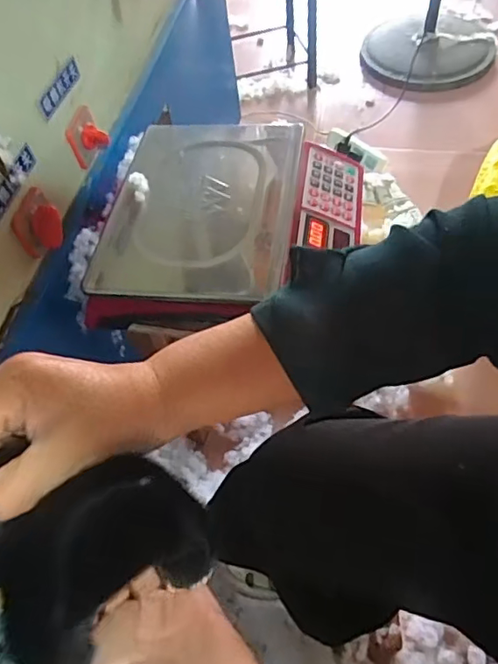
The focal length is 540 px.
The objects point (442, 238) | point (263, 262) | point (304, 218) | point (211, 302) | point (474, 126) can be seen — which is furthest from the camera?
point (474, 126)

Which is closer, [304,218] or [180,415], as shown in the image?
[180,415]

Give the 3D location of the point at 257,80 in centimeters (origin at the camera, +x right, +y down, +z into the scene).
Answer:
(2.7, -79.1, 160.9)

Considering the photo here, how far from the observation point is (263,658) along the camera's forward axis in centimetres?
82.4

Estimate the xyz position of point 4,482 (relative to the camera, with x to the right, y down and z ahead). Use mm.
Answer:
(-109, 65, 254)

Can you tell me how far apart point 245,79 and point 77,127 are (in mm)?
1092

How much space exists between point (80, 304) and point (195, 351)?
410 mm

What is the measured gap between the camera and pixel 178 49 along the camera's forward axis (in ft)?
4.660

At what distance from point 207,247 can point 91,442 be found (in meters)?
0.548

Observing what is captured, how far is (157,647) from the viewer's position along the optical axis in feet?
0.913

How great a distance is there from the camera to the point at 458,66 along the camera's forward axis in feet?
5.200

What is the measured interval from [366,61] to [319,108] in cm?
26.2

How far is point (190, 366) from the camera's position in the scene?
0.303 m

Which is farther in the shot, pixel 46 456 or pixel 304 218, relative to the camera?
pixel 304 218

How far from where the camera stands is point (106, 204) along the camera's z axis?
2.293ft

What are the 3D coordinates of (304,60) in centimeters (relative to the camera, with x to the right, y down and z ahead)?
(17.9, -88.9, 167.1)

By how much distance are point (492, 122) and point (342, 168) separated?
3.568 ft

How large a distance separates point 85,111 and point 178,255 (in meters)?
0.230

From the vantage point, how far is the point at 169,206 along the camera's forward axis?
0.749 metres

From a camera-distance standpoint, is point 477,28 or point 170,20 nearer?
point 170,20

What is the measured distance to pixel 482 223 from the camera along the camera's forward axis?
305mm

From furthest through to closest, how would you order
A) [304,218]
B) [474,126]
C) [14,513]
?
[474,126] → [304,218] → [14,513]

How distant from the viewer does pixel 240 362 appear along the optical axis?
1.022ft
